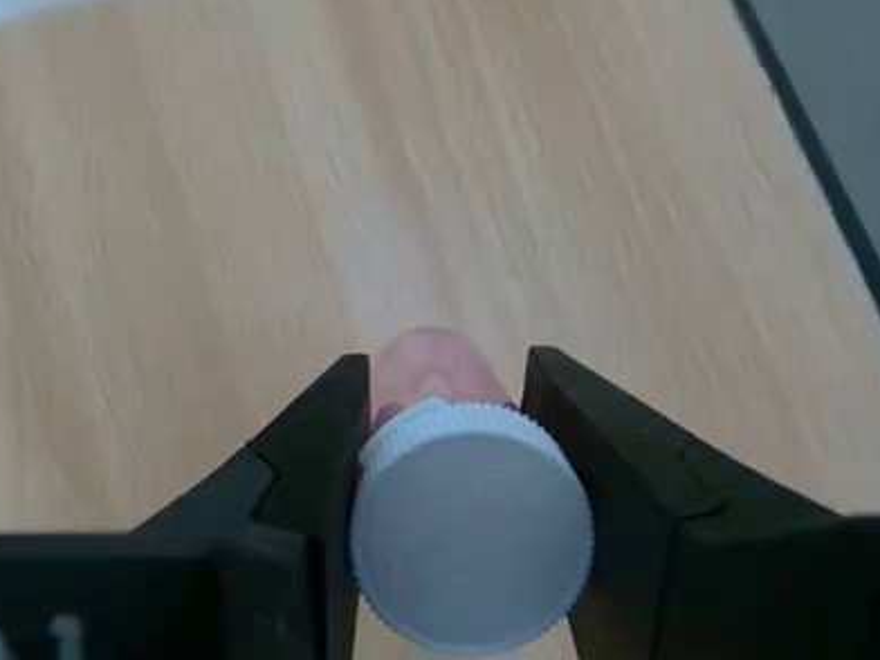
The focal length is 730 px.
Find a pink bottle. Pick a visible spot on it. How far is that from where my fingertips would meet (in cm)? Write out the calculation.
Where the fingertips would meet: pixel (442, 382), depth ~ 10.9 cm
Pink bottle: pixel (463, 506), depth ~ 7.3 cm
Ahead = object depth - fingertip depth = 7.3 - 10.9 = -3.6 cm
Right of the fingertips ~ -0.1 cm
Down from the fingertips ~ 0.7 cm
Total distance = sqrt(ahead**2 + right**2 + down**2) = sqrt((-3.6)**2 + (-0.1)**2 + 0.7**2) = 3.7 cm
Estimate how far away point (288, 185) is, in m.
0.172
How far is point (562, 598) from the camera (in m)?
0.075
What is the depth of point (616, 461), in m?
0.073
